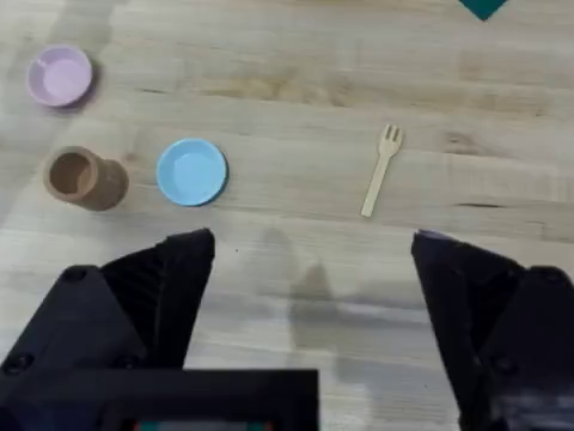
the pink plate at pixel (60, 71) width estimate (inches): 3
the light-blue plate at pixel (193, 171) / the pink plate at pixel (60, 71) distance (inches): 8
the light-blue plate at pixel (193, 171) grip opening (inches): 3
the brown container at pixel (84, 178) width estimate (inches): 2
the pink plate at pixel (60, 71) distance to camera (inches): 21
